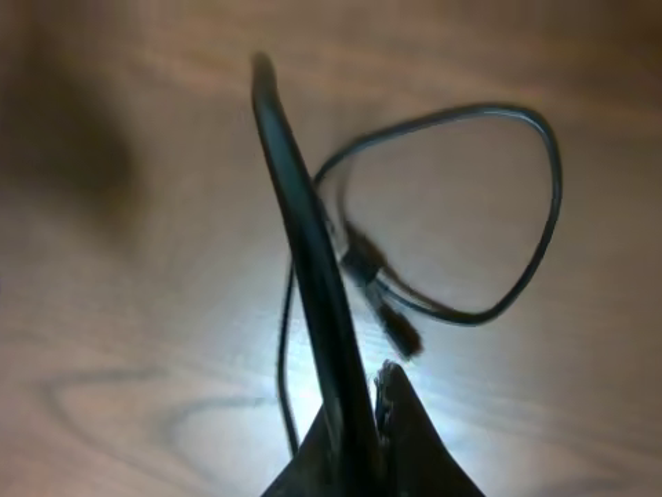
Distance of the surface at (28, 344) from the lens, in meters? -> Estimated at 0.329 m.
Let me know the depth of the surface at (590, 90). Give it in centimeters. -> 21.7 cm from the camera.
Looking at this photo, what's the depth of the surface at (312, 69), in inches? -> 10.0 in from the camera.
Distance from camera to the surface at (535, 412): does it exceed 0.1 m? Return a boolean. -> True
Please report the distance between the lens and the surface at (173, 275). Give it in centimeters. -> Roughly 29.2 cm.
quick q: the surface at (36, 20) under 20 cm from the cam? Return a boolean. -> False
